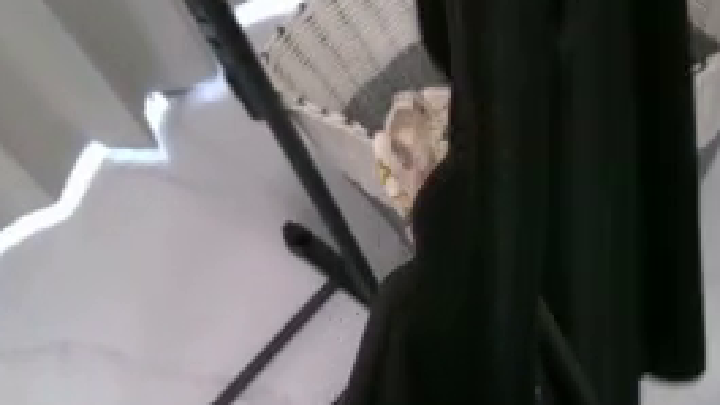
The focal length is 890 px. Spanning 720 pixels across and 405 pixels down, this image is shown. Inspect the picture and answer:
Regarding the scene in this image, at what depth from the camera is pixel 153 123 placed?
1601mm

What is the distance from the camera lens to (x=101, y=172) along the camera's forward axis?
1.568 m

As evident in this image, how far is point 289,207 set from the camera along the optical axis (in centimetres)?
142.1

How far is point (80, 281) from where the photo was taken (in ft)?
4.753

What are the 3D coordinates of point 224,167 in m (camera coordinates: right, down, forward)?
(-0.226, -0.055, 1.510)

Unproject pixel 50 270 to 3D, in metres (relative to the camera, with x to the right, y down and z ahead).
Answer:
(-0.513, 0.115, 1.474)

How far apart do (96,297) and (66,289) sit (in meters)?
0.062

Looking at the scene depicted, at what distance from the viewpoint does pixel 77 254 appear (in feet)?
4.850

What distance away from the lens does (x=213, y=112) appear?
158.5 centimetres

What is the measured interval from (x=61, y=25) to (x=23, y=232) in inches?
14.04

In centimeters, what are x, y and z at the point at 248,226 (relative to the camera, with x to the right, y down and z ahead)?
(-17.7, 4.2, 142.7)

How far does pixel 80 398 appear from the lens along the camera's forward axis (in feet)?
4.345

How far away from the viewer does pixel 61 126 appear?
157.3cm

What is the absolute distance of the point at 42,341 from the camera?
55.13 inches
